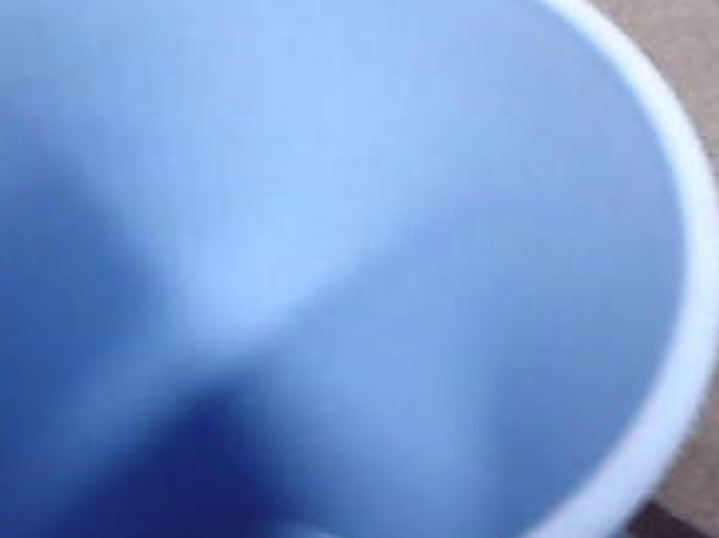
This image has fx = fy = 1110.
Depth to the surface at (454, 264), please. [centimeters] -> 12.8 cm
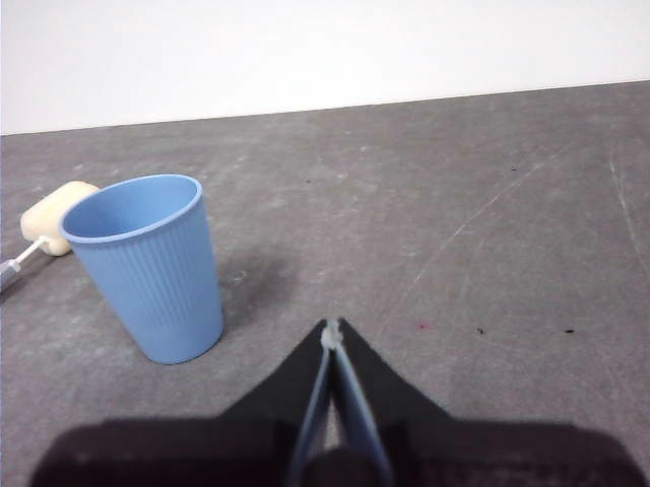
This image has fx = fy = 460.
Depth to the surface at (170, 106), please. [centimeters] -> 79.8 cm
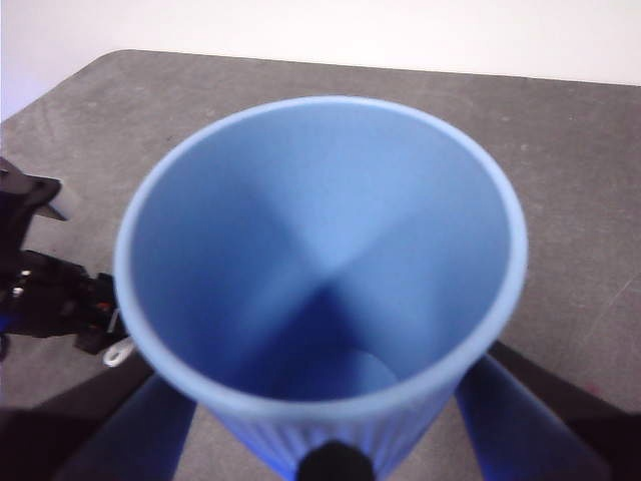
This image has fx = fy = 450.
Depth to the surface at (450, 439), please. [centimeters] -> 36.0 cm
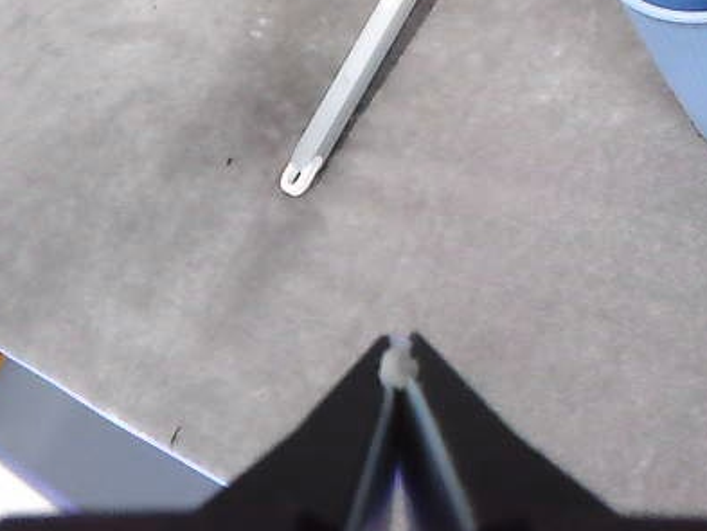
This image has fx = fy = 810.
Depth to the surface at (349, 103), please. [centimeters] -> 43.1 cm
